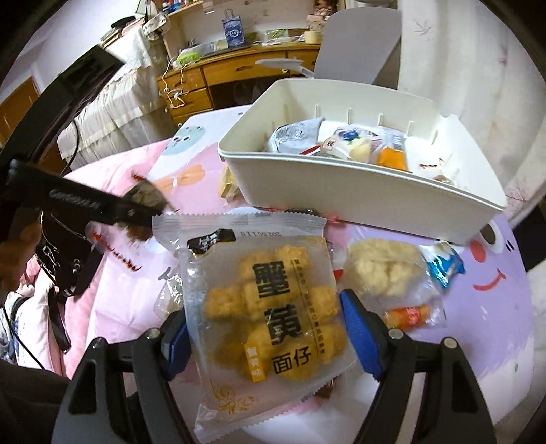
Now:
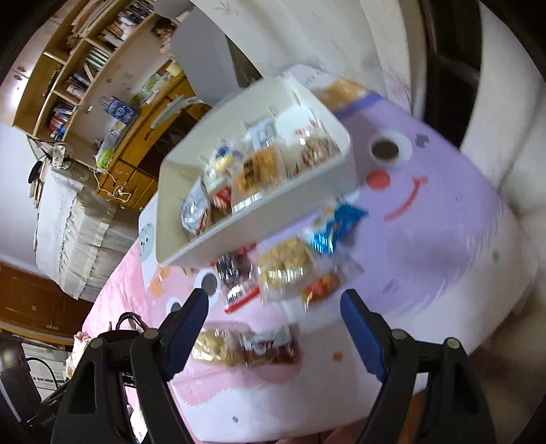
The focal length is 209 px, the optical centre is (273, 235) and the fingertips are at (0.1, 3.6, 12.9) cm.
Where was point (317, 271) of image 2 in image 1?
[420, 297]
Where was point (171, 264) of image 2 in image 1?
[230, 164]
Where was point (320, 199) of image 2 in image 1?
[435, 231]
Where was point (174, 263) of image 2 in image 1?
[239, 162]
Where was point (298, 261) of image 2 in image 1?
[408, 273]
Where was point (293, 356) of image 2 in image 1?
[331, 390]
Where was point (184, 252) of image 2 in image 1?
[270, 158]
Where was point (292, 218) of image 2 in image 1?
[398, 227]
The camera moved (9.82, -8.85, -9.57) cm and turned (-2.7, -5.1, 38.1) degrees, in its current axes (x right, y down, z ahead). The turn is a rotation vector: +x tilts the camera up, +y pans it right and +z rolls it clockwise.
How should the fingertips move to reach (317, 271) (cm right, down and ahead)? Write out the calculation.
Match in image 1: (420, 297)
Lens distortion: too large to triangulate
Estimated depth ≈ 23.2 cm
Right of the camera ≈ 5.0 cm
Down from the camera ≈ 4.1 cm
Offset = (right, down, depth) - fingertips = (5.0, 4.1, 23.2) - (0.1, 3.6, 12.9) = (4.9, 0.5, 10.3) cm
Is that point where the fingertips would close? no
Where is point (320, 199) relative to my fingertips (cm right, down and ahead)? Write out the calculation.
Match in image 1: (435, 231)
Lens distortion: too large to triangulate
Estimated depth ≈ 24.8 cm
Right of the camera = (x - centre x) * depth / focal length = (320 - 273) * 24.8 / 209 = 5.6 cm
Down from the camera = (y - centre y) * depth / focal length = (199 - 235) * 24.8 / 209 = -4.3 cm
Offset = (right, down, depth) - fingertips = (5.6, -4.3, 24.8) - (0.1, 3.6, 12.9) = (5.5, -7.9, 11.9) cm
Is that point where the fingertips would close? no
